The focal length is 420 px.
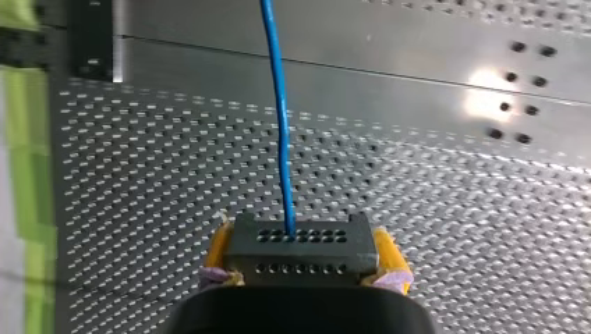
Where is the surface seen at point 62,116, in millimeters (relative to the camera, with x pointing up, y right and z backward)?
(71, -269, -481)

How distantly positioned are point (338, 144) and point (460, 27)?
171 millimetres

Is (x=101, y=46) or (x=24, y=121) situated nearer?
(x=101, y=46)

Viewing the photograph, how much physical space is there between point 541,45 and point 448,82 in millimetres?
96

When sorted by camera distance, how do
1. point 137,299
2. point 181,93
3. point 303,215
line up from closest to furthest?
point 181,93, point 303,215, point 137,299

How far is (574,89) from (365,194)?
0.788ft

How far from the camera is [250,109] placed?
1.525 feet

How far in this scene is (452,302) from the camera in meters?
0.516

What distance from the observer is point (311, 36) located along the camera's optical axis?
437 mm

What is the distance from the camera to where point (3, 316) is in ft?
1.893

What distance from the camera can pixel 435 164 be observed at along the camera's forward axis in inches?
18.47

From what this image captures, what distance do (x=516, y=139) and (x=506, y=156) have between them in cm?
2.0

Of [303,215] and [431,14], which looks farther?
[303,215]

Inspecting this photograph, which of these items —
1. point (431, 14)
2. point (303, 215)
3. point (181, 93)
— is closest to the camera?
point (431, 14)

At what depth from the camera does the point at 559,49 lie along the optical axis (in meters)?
0.425

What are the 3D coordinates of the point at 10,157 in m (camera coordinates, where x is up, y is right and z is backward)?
(0.025, -0.342, -0.502)

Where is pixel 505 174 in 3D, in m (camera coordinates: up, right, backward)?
(0.004, 0.230, -0.466)

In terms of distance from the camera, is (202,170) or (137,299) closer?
(202,170)

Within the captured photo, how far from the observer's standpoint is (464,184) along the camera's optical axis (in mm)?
472

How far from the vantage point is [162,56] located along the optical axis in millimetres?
454

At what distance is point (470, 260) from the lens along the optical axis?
499 millimetres

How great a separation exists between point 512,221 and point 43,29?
0.559 metres

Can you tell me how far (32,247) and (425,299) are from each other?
1.639 feet
